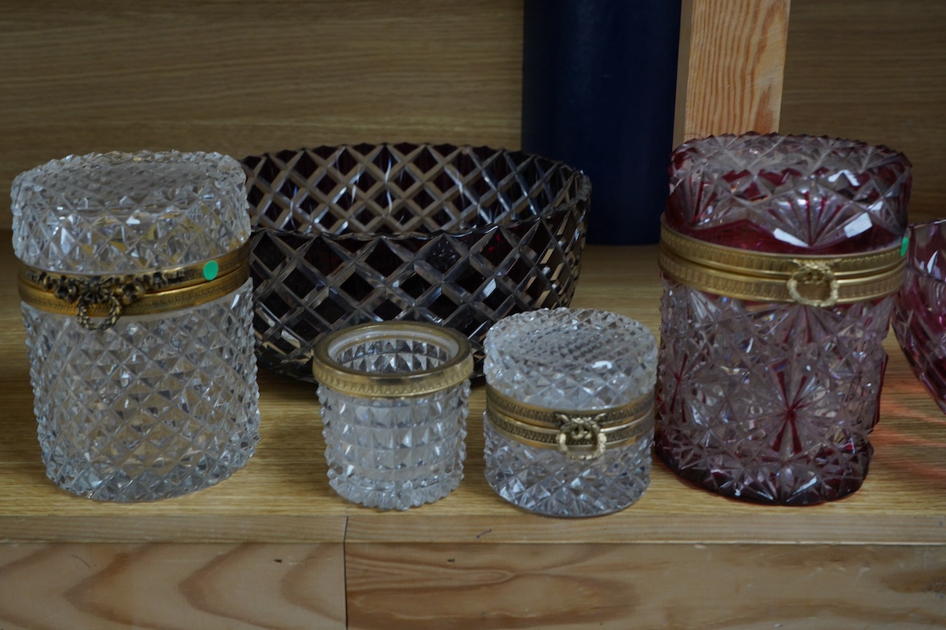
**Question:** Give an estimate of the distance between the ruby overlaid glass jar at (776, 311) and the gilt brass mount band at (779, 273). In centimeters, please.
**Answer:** Roughly 2.1 cm.

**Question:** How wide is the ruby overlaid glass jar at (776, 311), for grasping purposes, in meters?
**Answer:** About 0.108 m.

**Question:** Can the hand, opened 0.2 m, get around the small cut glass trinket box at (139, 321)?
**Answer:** yep

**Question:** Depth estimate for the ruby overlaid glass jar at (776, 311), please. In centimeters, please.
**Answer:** That's 68.7 cm.

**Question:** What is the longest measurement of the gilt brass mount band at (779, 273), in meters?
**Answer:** I make the gilt brass mount band at (779, 273) about 0.112 m.

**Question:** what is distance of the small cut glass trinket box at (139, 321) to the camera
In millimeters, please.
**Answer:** Close to 703 mm.

